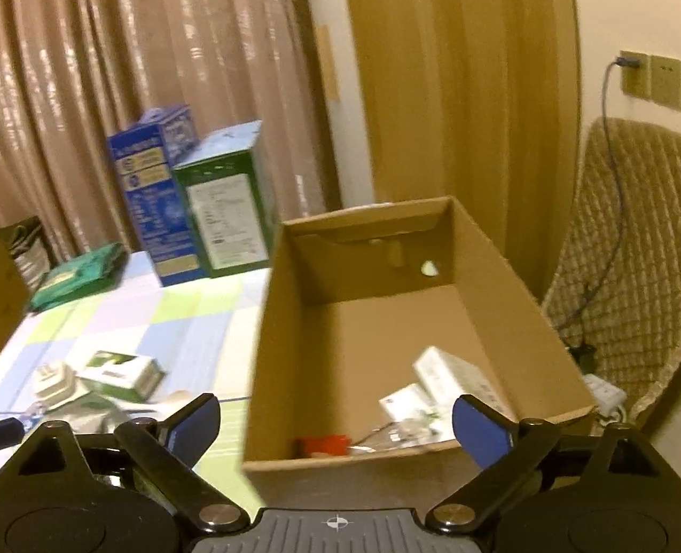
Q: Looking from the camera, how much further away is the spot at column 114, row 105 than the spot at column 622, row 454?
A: 121.7 centimetres.
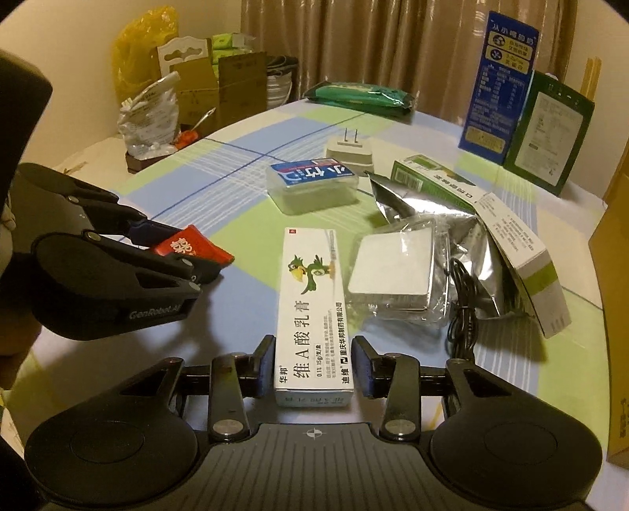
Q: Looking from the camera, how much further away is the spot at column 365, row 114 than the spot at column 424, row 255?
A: 34.3 centimetres.
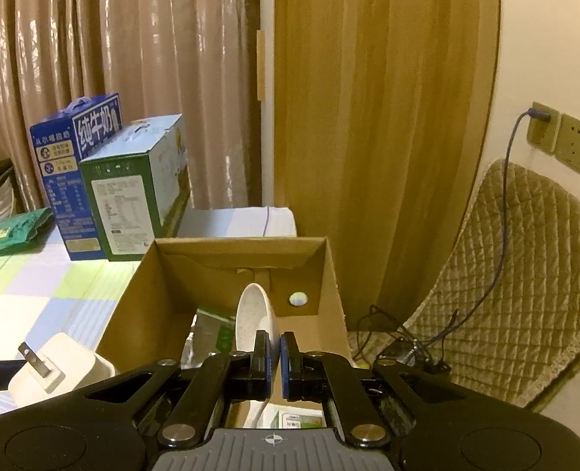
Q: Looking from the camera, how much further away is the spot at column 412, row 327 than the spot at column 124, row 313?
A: 53.0 centimetres.
